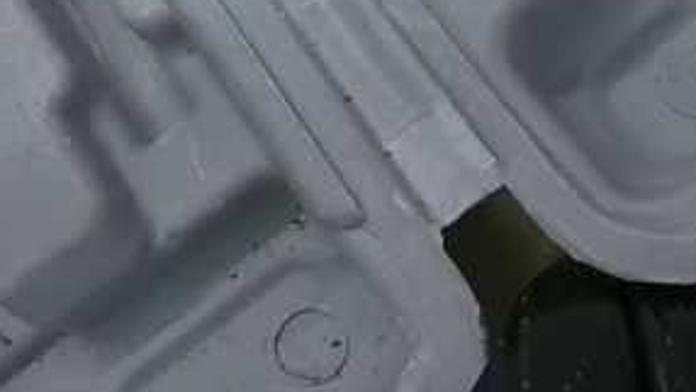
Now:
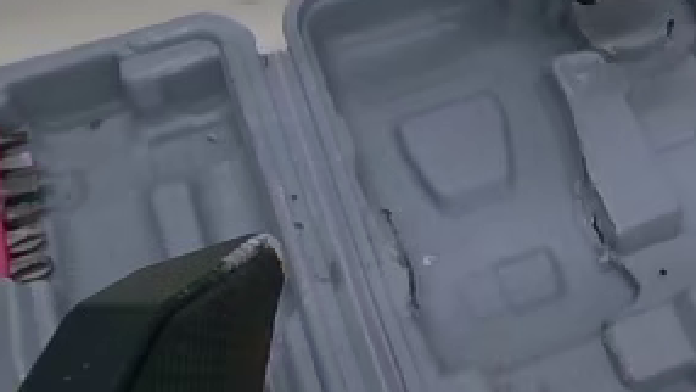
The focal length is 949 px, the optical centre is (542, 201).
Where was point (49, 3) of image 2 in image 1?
out of view
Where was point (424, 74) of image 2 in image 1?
out of view
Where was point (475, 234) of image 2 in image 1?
out of view
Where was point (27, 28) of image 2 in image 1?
out of view
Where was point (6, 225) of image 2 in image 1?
out of view
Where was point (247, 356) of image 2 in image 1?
on the gripper
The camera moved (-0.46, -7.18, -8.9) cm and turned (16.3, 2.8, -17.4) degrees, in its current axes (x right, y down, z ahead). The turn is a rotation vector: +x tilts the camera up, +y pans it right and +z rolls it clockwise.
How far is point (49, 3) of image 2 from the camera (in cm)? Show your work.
Match in image 1: out of view, so can't triangulate
Depth by eye ≈ 28.7 cm
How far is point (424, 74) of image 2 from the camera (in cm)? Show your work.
Match in image 1: out of view, so can't triangulate
Depth by eye ≈ 26.1 cm
